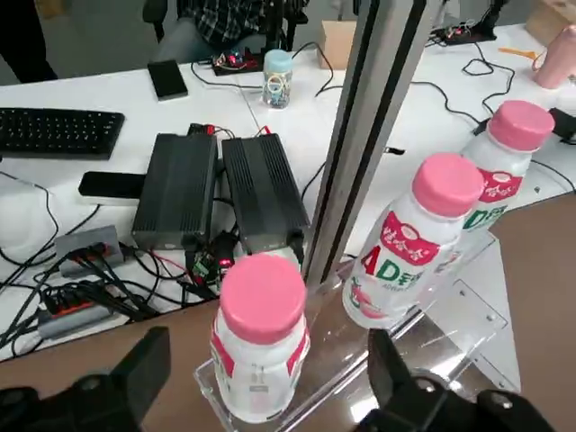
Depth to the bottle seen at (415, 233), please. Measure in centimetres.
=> About 23.2 centimetres.
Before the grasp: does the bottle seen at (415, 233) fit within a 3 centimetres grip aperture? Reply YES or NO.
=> NO
